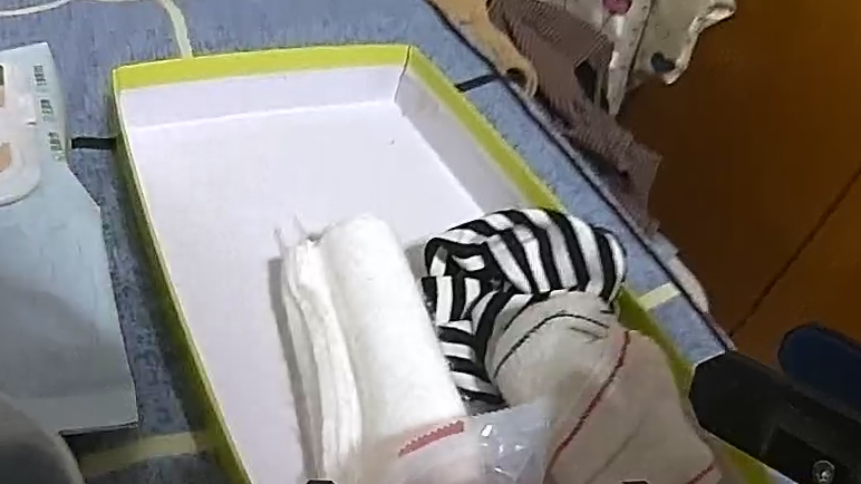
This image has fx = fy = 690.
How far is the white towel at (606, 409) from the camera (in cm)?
21.3
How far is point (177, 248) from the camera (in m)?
0.240
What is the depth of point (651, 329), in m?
0.247
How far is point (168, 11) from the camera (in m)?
0.348
